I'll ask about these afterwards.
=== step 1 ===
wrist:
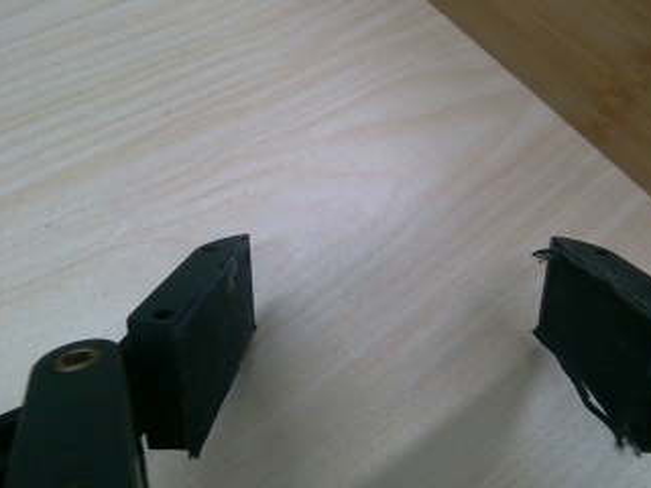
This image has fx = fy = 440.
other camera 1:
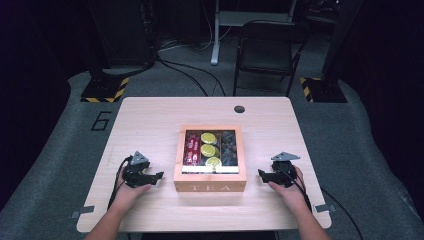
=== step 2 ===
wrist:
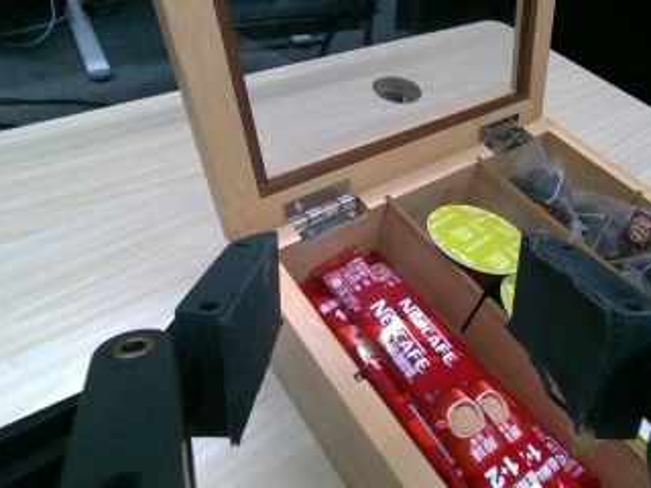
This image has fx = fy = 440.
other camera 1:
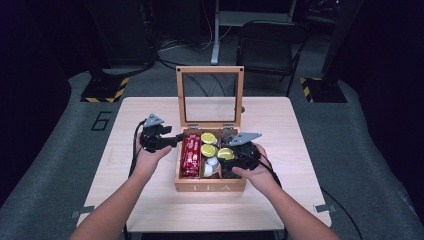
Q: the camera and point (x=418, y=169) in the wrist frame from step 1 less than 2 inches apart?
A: No
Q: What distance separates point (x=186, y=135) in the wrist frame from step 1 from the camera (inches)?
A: 5.4 inches
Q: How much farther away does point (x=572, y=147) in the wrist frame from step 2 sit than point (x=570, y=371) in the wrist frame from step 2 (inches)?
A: 7.6 inches
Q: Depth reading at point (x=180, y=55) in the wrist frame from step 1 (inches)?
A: 6.0 inches
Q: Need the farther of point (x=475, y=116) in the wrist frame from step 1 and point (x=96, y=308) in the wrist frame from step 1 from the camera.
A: Point (x=475, y=116) in the wrist frame from step 1
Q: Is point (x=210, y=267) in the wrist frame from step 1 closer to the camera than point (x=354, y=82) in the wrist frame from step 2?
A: Yes
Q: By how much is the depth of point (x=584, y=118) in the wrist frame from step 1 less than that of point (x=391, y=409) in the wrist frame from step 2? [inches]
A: 2.2 inches
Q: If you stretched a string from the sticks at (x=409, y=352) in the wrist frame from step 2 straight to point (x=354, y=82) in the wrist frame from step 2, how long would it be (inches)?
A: 5.3 inches
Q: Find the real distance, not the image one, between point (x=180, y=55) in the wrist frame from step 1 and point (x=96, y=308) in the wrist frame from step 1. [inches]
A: 3.5 inches
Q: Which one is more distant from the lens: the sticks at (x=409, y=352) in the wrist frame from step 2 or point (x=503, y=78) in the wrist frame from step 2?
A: Point (x=503, y=78) in the wrist frame from step 2
